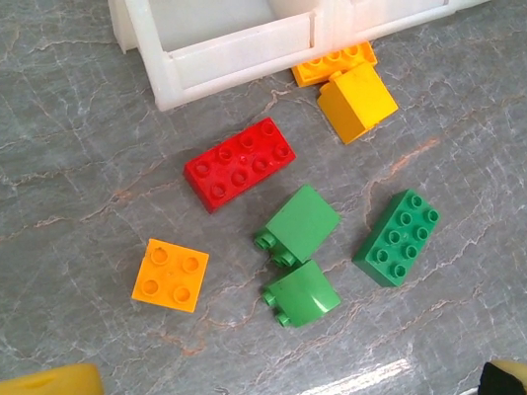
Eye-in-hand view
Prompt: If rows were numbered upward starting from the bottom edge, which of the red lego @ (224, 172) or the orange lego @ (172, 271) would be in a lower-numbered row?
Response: the orange lego

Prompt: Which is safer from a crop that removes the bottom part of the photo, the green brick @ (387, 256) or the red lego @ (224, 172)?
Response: the red lego

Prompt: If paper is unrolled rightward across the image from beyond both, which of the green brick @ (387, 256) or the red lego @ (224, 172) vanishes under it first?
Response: the red lego

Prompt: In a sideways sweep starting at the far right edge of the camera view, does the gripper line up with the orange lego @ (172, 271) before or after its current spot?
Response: after

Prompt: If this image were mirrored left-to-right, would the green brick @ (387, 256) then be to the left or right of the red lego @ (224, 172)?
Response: left

